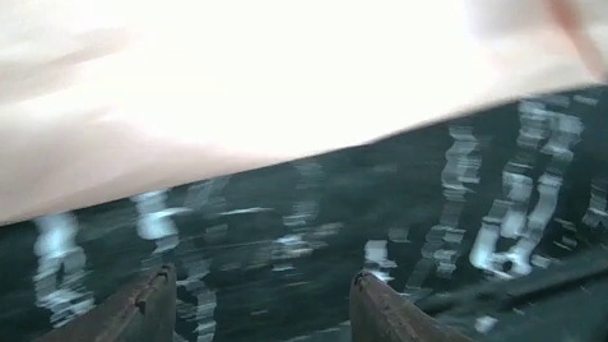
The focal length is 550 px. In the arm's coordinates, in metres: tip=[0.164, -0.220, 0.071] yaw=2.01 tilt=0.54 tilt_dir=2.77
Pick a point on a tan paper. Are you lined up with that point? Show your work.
Tan paper: at (121, 51)
Spot straight below the gripper: (197, 195)
Gap right in the image ≈ -0.021 m
Gap up in the image ≈ 0.052 m
Image right, in the arm's axes = (cos(yaw), sin(yaw)) = (cos(2.01), sin(2.01)) = (-0.425, 0.905)
Image up, in the arm's axes = (-sin(yaw), cos(yaw)) = (-0.905, -0.425)
Move = gap right × image right + gap up × image up = -0.021 × (-0.425, 0.905) + 0.052 × (-0.905, -0.425) = (-0.038, -0.041) m
Goal = tip + move = (0.164, -0.220) + (-0.038, -0.041) = (0.126, -0.261) m
Length of the move = √((-0.038)² + (-0.041)²) = 0.056 m
Lined up (within 0.02 m)? 0.056 ≥ 0.02, so no
